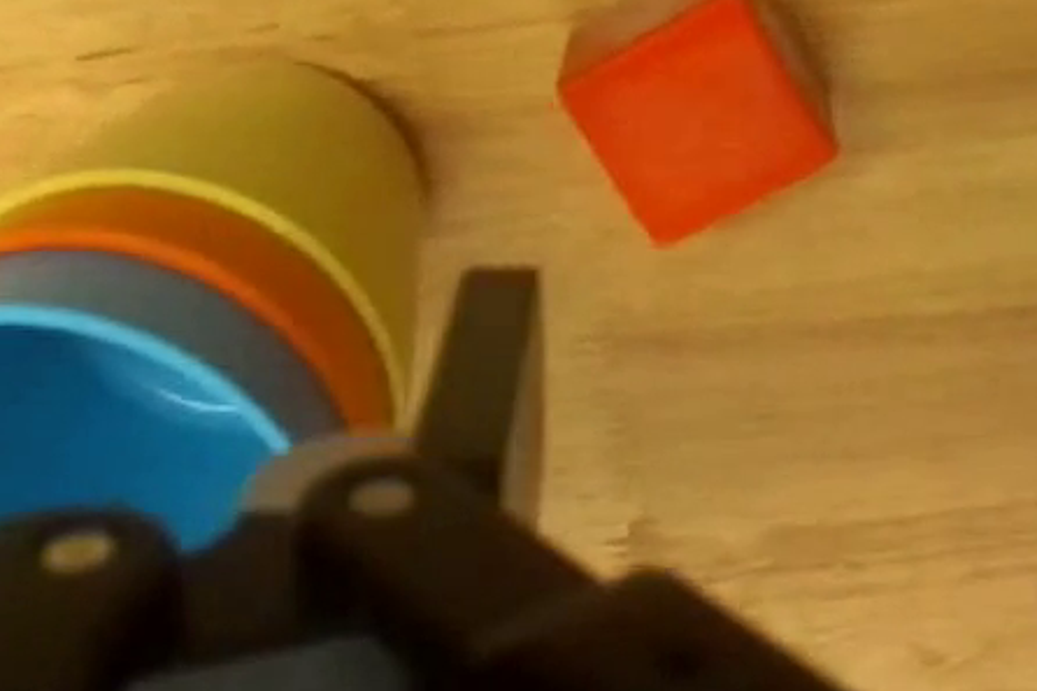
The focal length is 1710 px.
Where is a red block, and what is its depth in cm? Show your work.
Location: (691, 77)
Opposite edges: (594, 149), (798, 43)
Size in pixels = √((798 - 594)² + (149 - 43)²) = 230 px
Physical size ≈ 4.0 cm
Depth = focal length × physical size / size in pixels = 1710 × 4.0 / 230 = 29.7 cm
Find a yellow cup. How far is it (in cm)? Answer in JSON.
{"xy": [266, 140], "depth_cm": 27.7}
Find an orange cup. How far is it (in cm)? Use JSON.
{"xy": [163, 229], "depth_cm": 23.4}
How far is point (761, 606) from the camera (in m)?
0.364
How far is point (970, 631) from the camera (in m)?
0.365
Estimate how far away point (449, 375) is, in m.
0.135
